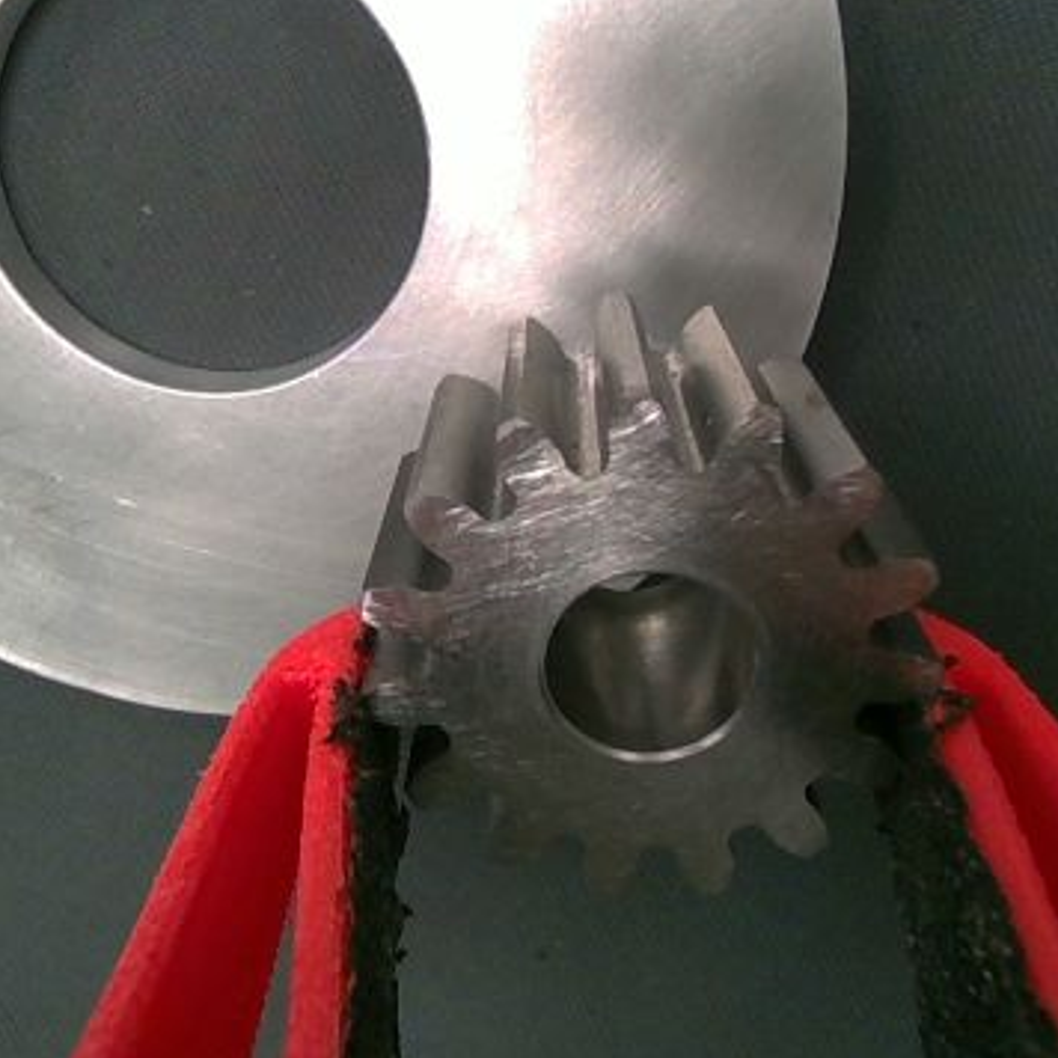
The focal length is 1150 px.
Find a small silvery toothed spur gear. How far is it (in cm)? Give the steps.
Location: (598, 619)
Opposite edges: (425, 435), (876, 770)
Span in the image = √((876 - 425)² + (770 - 435)²) = 562 px
Real span ≈ 4.0 cm
Distance from the camera = focal length × real span / span in the image = 1150 × 4.0 / 562 = 8.2 cm
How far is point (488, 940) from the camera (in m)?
0.160
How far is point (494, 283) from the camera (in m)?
0.124
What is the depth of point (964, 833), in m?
0.072
